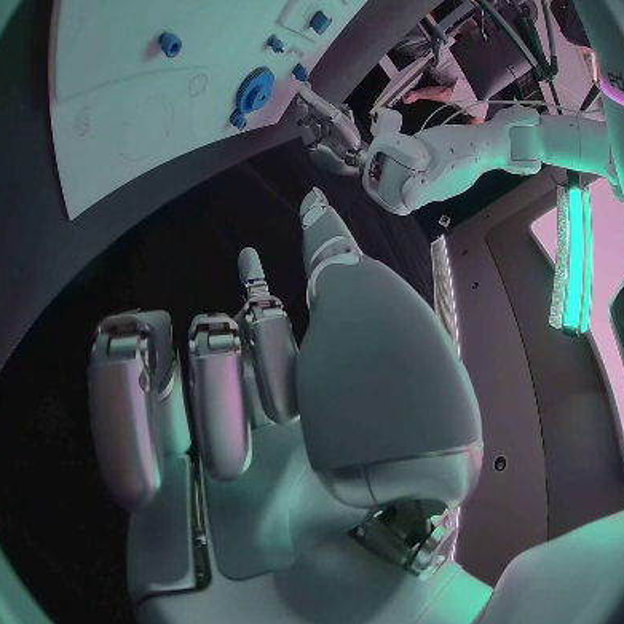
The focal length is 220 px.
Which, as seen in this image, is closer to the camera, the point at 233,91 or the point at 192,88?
the point at 192,88

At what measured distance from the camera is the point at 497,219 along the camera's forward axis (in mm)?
1740

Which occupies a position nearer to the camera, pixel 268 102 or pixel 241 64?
pixel 241 64

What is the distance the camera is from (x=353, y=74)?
0.442m

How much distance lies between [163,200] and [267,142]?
280 mm

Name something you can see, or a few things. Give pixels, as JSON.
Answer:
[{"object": "green light strip", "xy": [576, 254]}]

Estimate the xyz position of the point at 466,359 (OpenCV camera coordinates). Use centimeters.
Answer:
(109.5, 28.7, 128.7)

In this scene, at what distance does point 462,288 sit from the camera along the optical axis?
169.0cm

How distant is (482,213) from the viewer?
6.550 feet

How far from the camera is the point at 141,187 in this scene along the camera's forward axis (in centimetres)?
20.0

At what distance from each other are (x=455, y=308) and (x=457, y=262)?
0.560 meters

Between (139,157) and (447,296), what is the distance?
219.0 centimetres

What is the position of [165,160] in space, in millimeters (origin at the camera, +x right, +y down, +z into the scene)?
(-178, -144, 196)

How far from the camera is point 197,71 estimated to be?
0.133m

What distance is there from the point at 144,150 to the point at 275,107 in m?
0.255

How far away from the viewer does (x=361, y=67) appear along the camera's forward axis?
1.427 feet

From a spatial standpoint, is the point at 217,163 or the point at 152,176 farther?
the point at 217,163

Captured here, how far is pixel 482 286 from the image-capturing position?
149.8 cm
